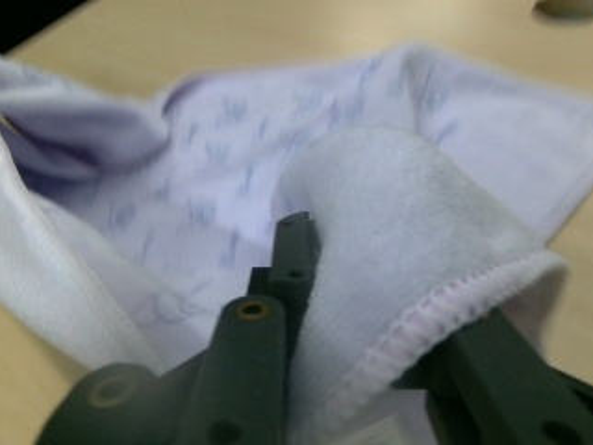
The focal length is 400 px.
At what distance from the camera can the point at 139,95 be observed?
0.37 metres

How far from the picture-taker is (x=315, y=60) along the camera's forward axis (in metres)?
0.34

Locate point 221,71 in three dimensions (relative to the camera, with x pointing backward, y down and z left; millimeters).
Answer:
(-363, -136, 67)

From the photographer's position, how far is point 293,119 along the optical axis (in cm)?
28.3

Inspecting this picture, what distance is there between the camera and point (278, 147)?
0.27 metres

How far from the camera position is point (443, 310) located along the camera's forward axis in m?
0.07

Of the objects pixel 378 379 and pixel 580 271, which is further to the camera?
pixel 580 271

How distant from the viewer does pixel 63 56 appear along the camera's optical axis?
45.9 cm

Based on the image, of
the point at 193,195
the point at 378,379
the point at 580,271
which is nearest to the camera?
the point at 378,379

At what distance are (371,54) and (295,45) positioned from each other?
0.245ft

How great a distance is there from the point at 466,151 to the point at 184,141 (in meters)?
0.19

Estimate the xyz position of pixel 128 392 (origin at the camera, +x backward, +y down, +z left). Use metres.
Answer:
(-0.056, 0.023, 0.023)

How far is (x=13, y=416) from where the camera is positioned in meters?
0.22

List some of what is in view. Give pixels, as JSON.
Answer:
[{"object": "towel", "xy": [391, 212]}]

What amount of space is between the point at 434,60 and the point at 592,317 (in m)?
0.20

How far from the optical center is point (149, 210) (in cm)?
26.6

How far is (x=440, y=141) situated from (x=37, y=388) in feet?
0.90

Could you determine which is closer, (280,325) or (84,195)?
(280,325)
